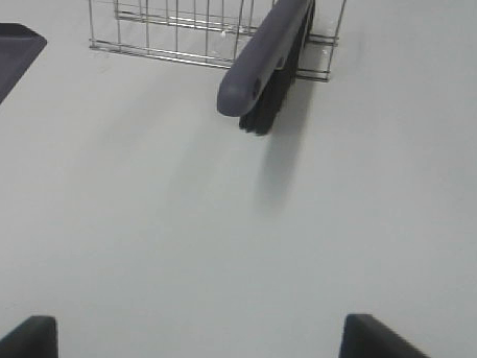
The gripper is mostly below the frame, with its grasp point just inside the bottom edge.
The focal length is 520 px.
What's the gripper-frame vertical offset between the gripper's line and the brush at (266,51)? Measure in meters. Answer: 0.044 up
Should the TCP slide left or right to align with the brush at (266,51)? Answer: right
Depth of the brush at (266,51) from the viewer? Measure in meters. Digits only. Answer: 0.437
